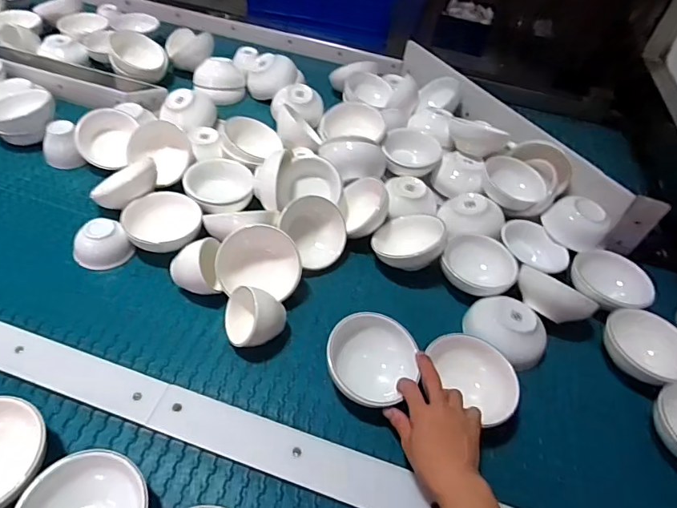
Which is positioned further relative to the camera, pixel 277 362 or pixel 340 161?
pixel 340 161

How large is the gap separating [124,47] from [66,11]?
265 mm

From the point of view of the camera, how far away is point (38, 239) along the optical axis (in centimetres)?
66.6

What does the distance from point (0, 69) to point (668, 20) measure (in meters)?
1.453

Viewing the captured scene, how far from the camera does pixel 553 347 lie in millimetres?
668

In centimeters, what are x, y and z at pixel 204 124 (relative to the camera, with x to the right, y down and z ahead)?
(-26.7, -25.8, 87.7)

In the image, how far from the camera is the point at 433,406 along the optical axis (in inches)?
19.46

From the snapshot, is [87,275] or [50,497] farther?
[87,275]

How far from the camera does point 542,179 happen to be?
2.596 feet

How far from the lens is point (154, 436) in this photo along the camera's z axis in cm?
49.3

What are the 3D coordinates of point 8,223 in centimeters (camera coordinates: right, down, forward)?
(-52.4, -4.8, 67.8)

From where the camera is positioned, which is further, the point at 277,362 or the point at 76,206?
the point at 76,206

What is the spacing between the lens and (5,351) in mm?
525

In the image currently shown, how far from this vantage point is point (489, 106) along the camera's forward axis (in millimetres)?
960

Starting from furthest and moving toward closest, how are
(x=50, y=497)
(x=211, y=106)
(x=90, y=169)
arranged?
(x=211, y=106), (x=90, y=169), (x=50, y=497)

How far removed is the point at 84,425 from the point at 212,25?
1.041 metres

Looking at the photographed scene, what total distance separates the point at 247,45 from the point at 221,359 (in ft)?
2.571

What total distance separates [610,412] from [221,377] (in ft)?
1.668

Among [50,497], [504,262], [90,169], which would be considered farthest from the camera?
[90,169]

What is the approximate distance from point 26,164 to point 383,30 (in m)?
1.256

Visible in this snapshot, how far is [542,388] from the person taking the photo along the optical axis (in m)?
0.617

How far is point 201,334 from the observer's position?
0.590m

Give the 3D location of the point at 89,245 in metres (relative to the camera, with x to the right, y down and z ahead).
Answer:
(-0.365, -0.012, 0.633)
